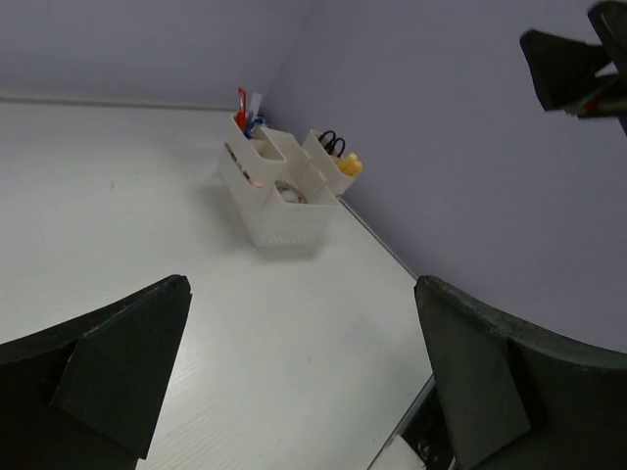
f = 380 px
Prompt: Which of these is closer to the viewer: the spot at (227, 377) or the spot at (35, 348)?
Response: Going with the spot at (35, 348).

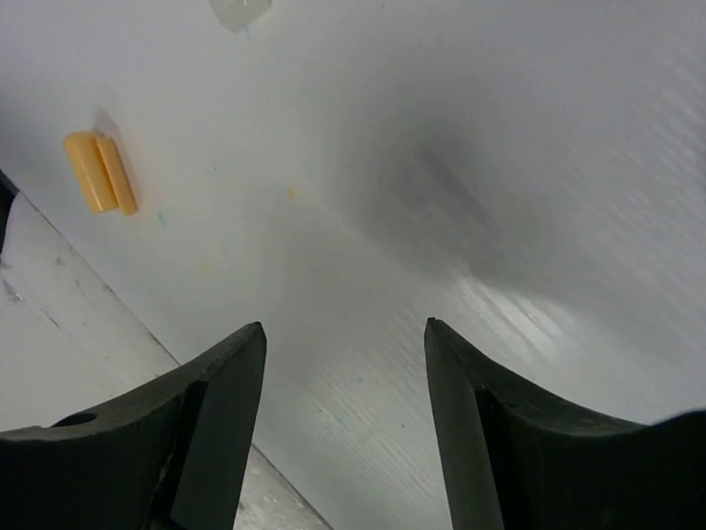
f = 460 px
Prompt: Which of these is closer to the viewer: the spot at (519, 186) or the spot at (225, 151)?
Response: Going with the spot at (519, 186).

